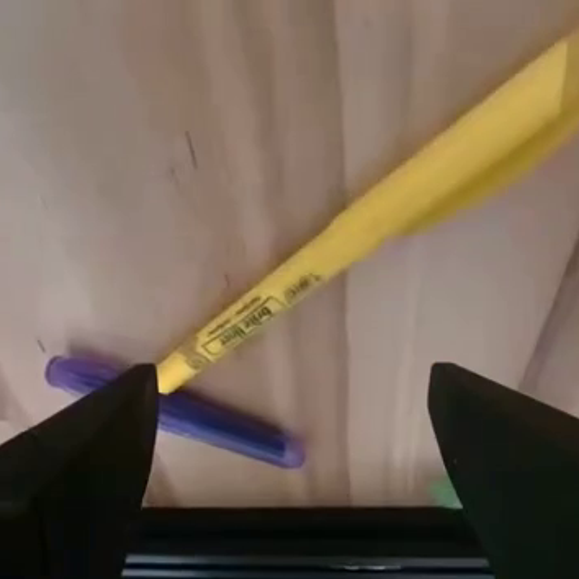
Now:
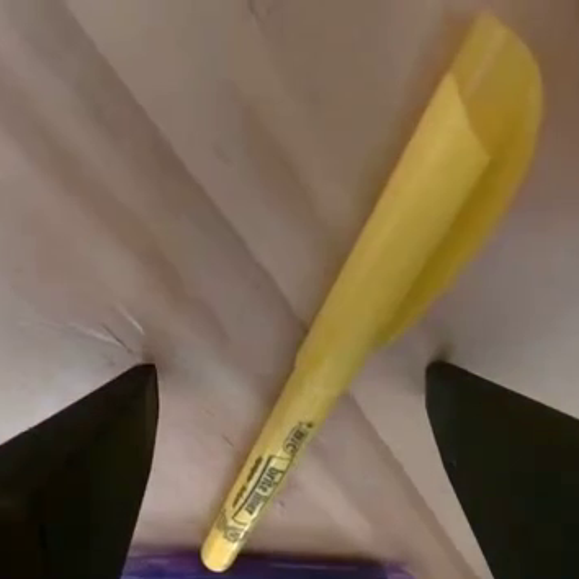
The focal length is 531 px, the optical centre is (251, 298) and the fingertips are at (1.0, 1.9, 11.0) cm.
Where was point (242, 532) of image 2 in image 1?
[206, 361]
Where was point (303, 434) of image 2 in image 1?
[307, 284]
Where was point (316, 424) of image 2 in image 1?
[322, 279]
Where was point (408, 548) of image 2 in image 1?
[313, 426]
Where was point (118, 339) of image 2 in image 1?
[192, 150]
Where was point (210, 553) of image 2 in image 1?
[163, 375]
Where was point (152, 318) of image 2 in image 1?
[233, 145]
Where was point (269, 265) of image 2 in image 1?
[347, 140]
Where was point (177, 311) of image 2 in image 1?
[256, 148]
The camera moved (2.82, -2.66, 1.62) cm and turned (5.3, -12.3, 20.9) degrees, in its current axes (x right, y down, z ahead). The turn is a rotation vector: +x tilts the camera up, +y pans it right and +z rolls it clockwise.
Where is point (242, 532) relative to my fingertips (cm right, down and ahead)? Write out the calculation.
In image 1: (206, 361)
Lens distortion: small
Corrected for the turn = (206, 361) rotated by (-5.3, 12.3, -20.9) degrees = (354, 403)
Parallax in y = 403 − 532 = -129 px
Pixels from centre = 403 − 298 = 105 px
Depth = (focal length × move down − pixels from centre × move ahead) / parallax = (531 × (-2.66) − 105 × 1.62) / (-129) = (-1412.46 − 170.1) / (-129) = -1582.56 / (-129) = 12.3 cm
Right of the camera = (x − centre x) × depth / focal length = (242 − 251) × 12.3 / 531 = -0.2 cm
Down from the camera = (y − centre y) × depth / focal length = (532 − 298) × 12.3 / 531 = 5.4 cm
Offset = (right, down, depth) − fingertips = (-0.2, 5.4, 12.3) − (1.0, 1.9, 11.0) = (-1.2, 3.5, 1.3) cm
Between the fingers? no
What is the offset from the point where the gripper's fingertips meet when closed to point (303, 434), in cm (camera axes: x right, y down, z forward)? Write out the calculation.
In image 1: (307, 284)
Lens distortion: small
Corrected for the turn = (307, 284) rotated by (-5.3, 12.3, -20.9) degrees = (424, 291)
Parallax in y = 291 − 434 = -143 px
Pixels from centre = 291 − 298 = -7 px
Depth = (focal length × move down − pixels from centre × move ahead) / parallax = (531 × (-2.66) − (-7) × 1.62) / (-143) = (-1412.46 − (-11.34)) / (-143) = -1401.12 / (-143) = 9.8 cm
Right of the camera = (x − centre x) × depth / focal length = (303 − 251) × 9.8 / 531 = 1.0 cm
Down from the camera = (y − centre y) × depth / focal length = (434 − 298) × 9.8 / 531 = 2.5 cm
Offset = (right, down, depth) − fingertips = (1.0, 2.5, 9.8) − (1.0, 1.9, 11.0) = (0.0, 0.6, -1.2) cm
Between the fingers? yes
